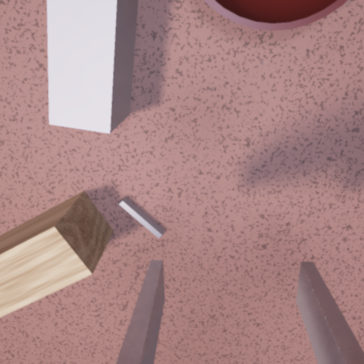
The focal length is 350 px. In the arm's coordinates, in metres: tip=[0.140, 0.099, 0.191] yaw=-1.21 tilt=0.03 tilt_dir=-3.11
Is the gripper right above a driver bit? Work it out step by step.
Driver bit: at (141, 217)
Where the gripper would land: (223, 189)
Gap right in the picture ≈ -0.054 m
Gap up in the picture ≈ -0.017 m
Picture right, in the arm's axes = (cos(yaw), sin(yaw)) = (cos(-1.21), sin(-1.21)) = (0.353, -0.936)
Picture up, in the arm's axes = (-sin(yaw), cos(yaw)) = (0.936, 0.353)
Move = gap right * picture right + gap up * picture up = -0.054 * (0.353, -0.936) + (-0.017) * (0.936, 0.353) = (-0.035, 0.045) m
New position = tip + move = (0.140, 0.099) + (-0.035, 0.045) = (0.105, 0.144) m
Length of the move = sqrt((-0.035)^2 + 0.045^2) = 0.057 m
Lined up (within 0.02 m)? 0.057 >= 0.02, so no
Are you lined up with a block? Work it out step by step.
Block: at (90, 62)
Where the gripper would land: (223, 189)
Gap right in the picture ≈ -0.063 m
Gap up in the picture ≈ 0.080 m
Picture right, in the arm's axes = (cos(yaw), sin(yaw)) = (cos(-1.21), sin(-1.21)) = (0.353, -0.936)
Picture up, in the arm's axes = (-sin(yaw), cos(yaw)) = (0.936, 0.353)
Move = gap right * picture right + gap up * picture up = -0.063 * (0.353, -0.936) + 0.080 * (0.936, 0.353) = (0.053, 0.087) m
New position = tip + move = (0.140, 0.099) + (0.053, 0.087) = (0.193, 0.186) m
Length of the move = sqrt(0.053^2 + 0.087^2) = 0.102 m
Lined up (within 0.02 m)? 0.102 >= 0.02, so no
